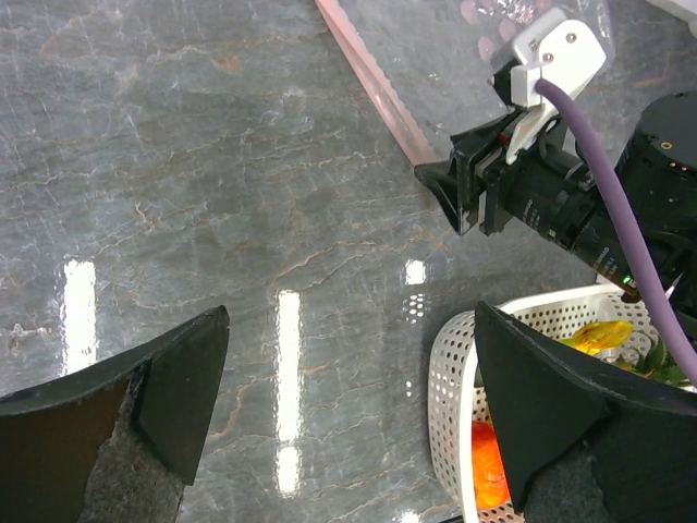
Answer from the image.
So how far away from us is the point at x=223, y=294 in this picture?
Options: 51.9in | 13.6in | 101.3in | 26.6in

13.6in

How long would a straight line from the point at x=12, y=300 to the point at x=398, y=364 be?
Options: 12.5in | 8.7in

12.5in

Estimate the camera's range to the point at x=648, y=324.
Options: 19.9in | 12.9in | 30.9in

19.9in

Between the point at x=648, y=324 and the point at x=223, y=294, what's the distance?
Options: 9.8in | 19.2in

19.2in

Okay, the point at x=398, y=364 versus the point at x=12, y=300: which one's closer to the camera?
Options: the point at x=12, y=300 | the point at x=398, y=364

the point at x=12, y=300

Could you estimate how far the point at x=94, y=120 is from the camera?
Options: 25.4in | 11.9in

11.9in

